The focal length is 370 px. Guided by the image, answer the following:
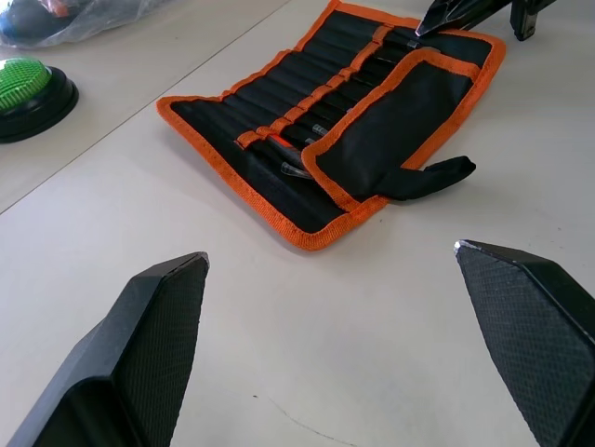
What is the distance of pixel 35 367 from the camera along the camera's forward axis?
17.0 centimetres

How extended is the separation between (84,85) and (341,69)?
22.2 centimetres

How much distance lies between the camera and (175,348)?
7.5cm

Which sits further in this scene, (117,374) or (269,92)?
(269,92)

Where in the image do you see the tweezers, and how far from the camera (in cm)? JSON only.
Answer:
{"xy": [295, 170], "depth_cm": 22.5}

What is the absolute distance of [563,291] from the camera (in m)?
0.065

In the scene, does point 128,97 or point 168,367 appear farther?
point 128,97

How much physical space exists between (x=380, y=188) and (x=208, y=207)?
4.03 inches

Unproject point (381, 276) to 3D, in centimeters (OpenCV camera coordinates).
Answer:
(4.2, 2.7, 18.6)

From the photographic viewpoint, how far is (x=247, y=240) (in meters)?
0.205

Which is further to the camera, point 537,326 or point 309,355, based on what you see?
point 309,355

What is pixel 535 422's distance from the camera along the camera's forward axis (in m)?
0.069

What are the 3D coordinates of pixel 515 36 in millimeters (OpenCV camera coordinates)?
(174, -149, 290)

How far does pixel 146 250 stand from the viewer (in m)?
0.207

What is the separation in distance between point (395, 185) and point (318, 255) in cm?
6.2

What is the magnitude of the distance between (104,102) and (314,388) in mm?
272

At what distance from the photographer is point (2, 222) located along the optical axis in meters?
0.229

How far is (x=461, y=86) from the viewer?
0.254 m
